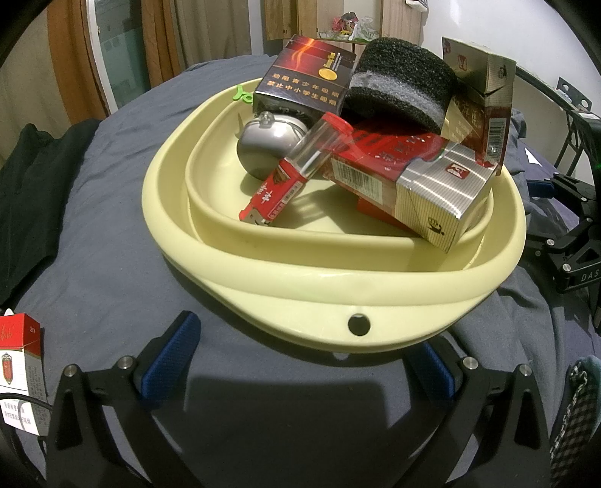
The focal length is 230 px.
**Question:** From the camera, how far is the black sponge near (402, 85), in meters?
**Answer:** 0.100 m

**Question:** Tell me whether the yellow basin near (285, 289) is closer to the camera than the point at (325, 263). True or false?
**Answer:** true

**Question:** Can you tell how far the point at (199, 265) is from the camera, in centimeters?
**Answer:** 8.8 cm

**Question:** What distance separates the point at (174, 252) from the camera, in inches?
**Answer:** 3.6 in

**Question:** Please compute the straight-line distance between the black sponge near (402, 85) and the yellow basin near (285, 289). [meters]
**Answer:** 0.123 m

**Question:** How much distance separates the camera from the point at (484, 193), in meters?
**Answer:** 0.085 m

